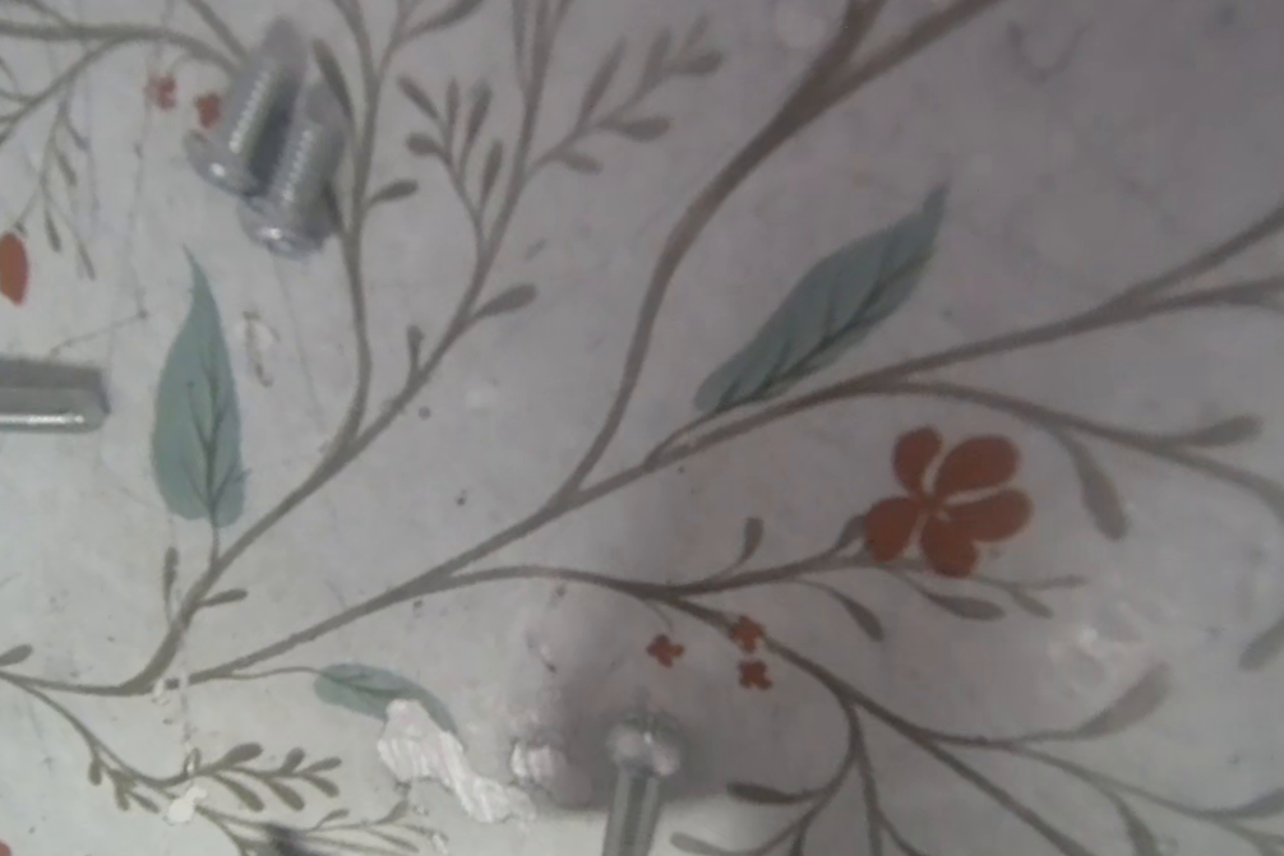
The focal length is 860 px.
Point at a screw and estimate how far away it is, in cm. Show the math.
Pixel: (264, 81)
Edges: (213, 184), (277, 21)
Size in the image = sqrt((277 - 213)^2 + (184 - 21)^2) = 175 px
Physical size ≈ 1.9 cm
Distance = focal length * physical size / size in the image = 860 * 1.9 / 175 = 9.3 cm
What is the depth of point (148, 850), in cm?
14.5
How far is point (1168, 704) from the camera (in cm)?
9.1
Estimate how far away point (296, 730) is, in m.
0.127
